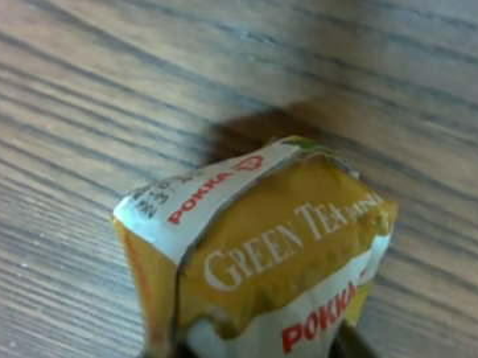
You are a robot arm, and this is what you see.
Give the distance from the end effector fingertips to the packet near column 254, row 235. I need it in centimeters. 3.3 cm
